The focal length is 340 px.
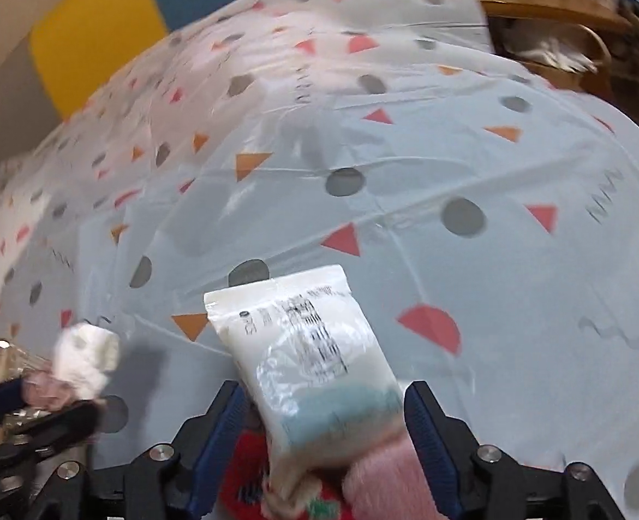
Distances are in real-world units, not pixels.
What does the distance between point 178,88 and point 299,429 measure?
429 millimetres

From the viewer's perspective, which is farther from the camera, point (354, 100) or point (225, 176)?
point (354, 100)

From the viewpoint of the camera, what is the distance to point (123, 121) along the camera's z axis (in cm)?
50.8

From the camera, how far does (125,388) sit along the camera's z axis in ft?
0.665

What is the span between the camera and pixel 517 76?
1.112 ft

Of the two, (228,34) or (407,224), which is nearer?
(407,224)

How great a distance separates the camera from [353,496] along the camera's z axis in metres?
0.115

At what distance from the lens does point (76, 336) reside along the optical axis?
4.92 inches

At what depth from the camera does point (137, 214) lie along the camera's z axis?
307mm

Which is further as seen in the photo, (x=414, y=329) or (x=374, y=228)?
(x=374, y=228)

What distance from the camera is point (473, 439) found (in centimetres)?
6.9

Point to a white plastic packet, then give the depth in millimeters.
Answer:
(302, 353), 147 millimeters

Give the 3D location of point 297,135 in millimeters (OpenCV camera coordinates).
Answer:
(-19, -105, 270)

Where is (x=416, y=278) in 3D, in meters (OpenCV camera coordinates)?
(0.059, 0.010, 0.198)

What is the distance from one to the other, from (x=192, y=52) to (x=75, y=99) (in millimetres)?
528

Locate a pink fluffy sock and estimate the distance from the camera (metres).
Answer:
[398, 500], 0.105 metres

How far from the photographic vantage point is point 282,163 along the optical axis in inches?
10.45

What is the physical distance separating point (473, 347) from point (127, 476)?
17.0cm

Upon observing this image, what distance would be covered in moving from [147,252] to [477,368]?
26.5 cm
